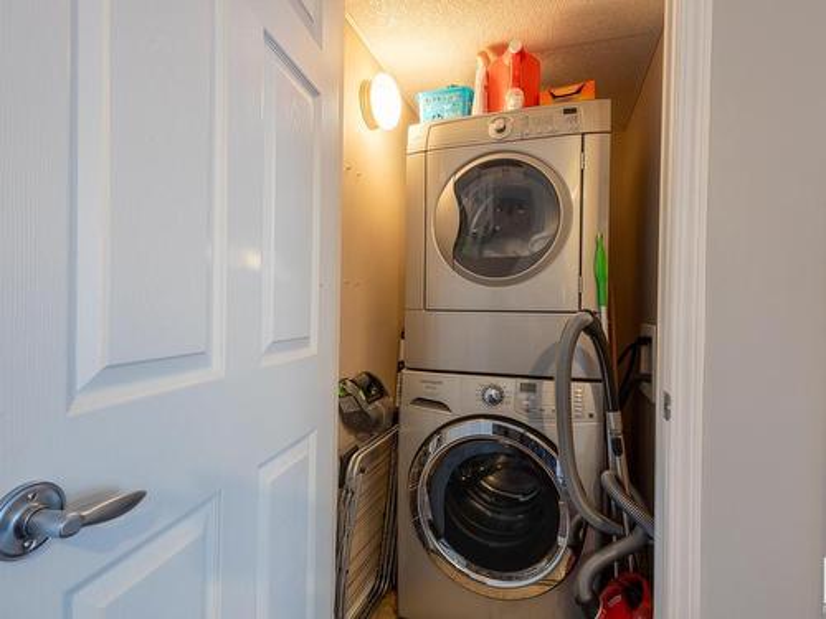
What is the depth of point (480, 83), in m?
1.660
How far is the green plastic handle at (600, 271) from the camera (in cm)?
138.7
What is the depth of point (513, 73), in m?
1.624
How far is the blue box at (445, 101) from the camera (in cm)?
172.3
